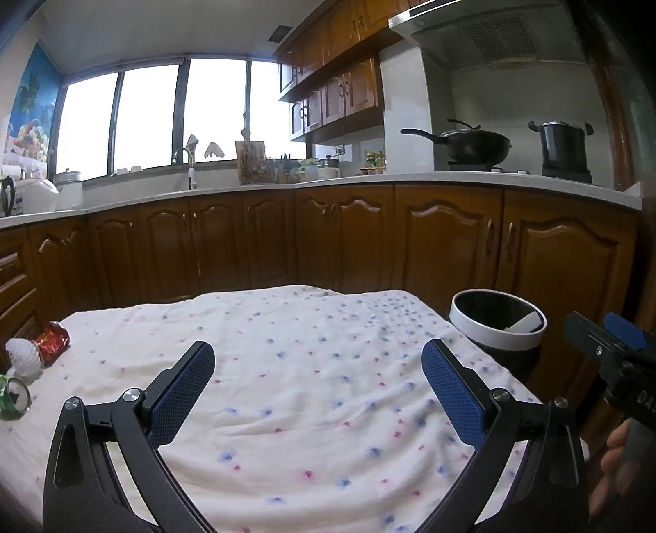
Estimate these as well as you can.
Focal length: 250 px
Between the surface at x=423, y=85 and the surface at x=326, y=480, the distance is 58 in.
The z-distance from the camera to the surface at x=423, y=85 is 38 in.
As the crow flies, the surface at x=151, y=306 to the surface at x=403, y=360 is 21 in.
By my estimate, the surface at x=403, y=360 is 12 in from the camera.
In camera coordinates, the surface at x=326, y=480 has a depth of 6 in.
The estimated depth of the surface at x=151, y=306 from the camera is 19 in.
The z-distance from the camera to the surface at x=315, y=477 is 6 in.
Comparing how far the surface at x=267, y=99 and the surface at x=344, y=326 are from the camera, the farther is the surface at x=267, y=99.
